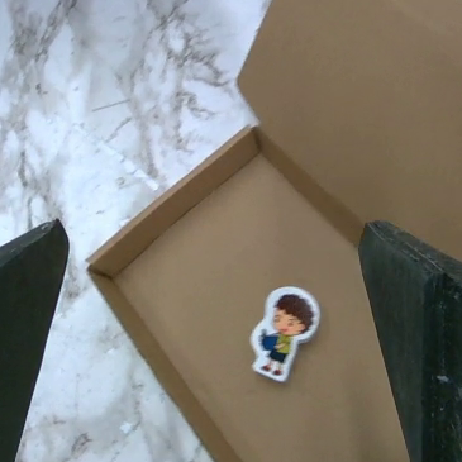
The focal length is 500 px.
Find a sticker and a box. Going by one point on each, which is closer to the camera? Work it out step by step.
Sticker: pixel (290, 322), depth: about 27.5 cm
Box: pixel (439, 85), depth: about 22.1 cm
Depths: 22.1 < 27.5
Closer: box
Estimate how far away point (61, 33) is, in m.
0.420
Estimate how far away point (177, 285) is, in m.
0.313
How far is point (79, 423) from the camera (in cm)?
29.4
